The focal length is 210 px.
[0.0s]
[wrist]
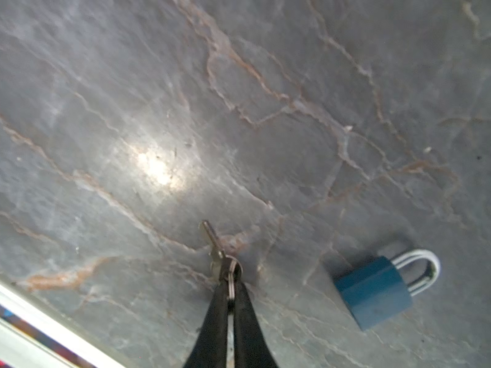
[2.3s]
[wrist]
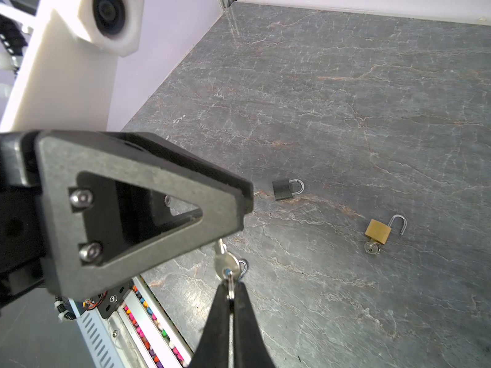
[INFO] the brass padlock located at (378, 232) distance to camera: 30.0 centimetres
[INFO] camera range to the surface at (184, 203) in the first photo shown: 8.4 centimetres
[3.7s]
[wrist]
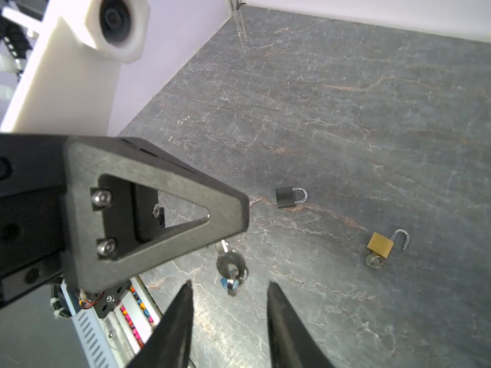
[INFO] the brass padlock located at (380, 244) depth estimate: 30.1 centimetres
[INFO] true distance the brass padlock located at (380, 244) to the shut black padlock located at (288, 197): 13.6 centimetres
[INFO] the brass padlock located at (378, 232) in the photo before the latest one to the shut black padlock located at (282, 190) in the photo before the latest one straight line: 14.1 centimetres
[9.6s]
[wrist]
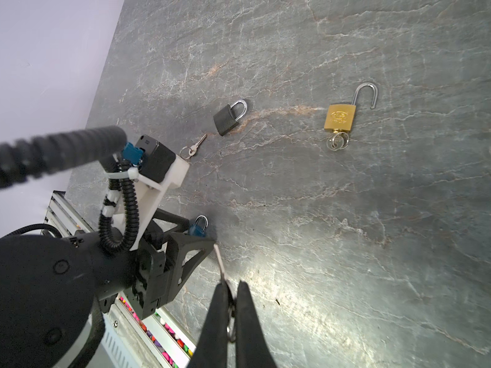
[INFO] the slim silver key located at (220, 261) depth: 25.8 centimetres
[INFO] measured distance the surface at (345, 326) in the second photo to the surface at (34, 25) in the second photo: 37.2 centimetres
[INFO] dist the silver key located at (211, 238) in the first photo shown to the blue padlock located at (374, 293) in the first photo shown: 7.1 centimetres
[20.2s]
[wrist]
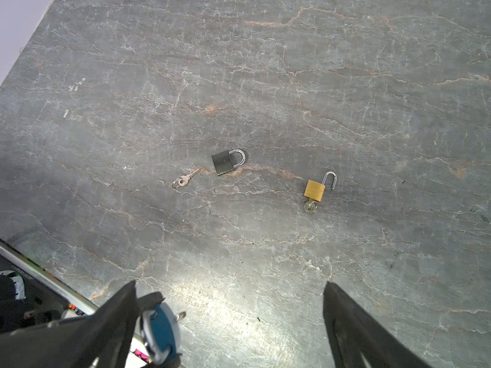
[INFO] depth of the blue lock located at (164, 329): 10.4 centimetres
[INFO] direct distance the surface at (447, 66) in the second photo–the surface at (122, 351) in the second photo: 71.1 centimetres
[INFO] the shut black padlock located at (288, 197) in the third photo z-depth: 35.4 centimetres
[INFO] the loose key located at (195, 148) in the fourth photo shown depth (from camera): 31.1 centimetres
